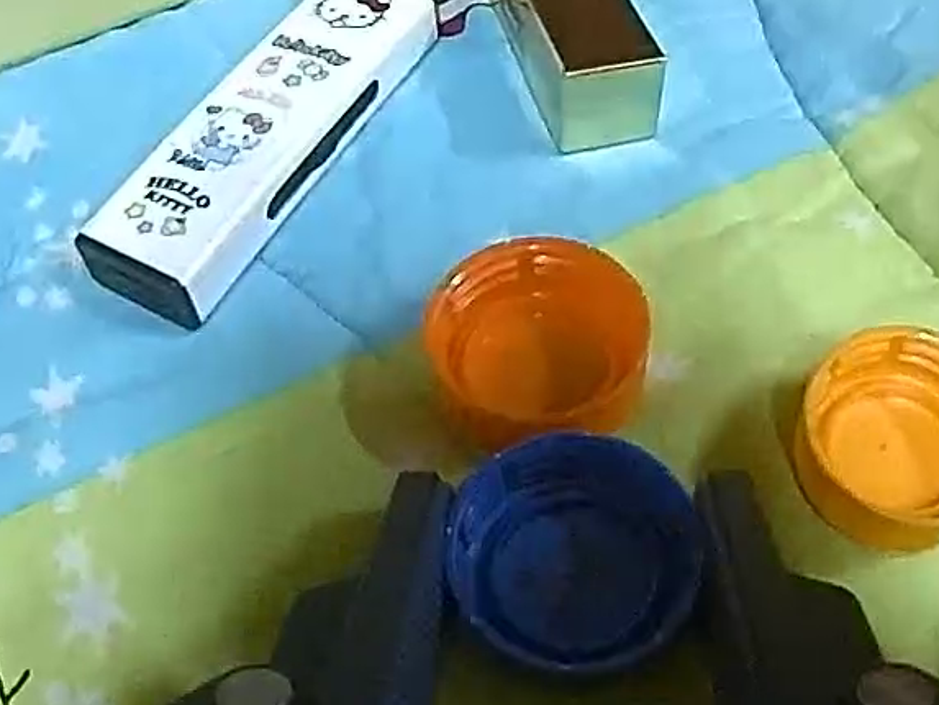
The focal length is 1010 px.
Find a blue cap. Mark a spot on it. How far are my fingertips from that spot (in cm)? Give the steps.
Where the fingertips would meet: pixel (578, 503), depth ≈ 13.1 cm
Blue cap: pixel (567, 541), depth ≈ 11.6 cm
Ahead = object depth - fingertip depth = 11.6 - 13.1 = -1.5 cm
Right of the fingertips ≈ -0.1 cm
Down from the fingertips ≈ 0.1 cm
Straight-line distance = sqrt(ahead^2 + right^2 + down^2) = sqrt((-1.5)^2 + (-0.1)^2 + 0.1^2) = 1.5 cm
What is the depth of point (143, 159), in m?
0.17
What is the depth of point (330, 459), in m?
0.13
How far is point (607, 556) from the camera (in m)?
0.12
